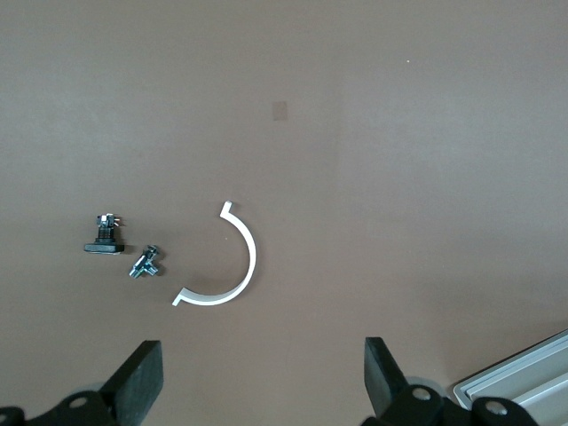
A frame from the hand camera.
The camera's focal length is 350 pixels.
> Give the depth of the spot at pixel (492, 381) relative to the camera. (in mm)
581 millimeters
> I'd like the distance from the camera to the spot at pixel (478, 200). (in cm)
56.3 centimeters
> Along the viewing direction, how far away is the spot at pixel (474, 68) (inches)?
21.1 inches
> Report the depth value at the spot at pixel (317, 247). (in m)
0.574 meters
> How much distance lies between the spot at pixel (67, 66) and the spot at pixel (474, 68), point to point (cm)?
64.0 centimeters
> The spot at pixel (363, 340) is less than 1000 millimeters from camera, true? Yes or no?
Yes
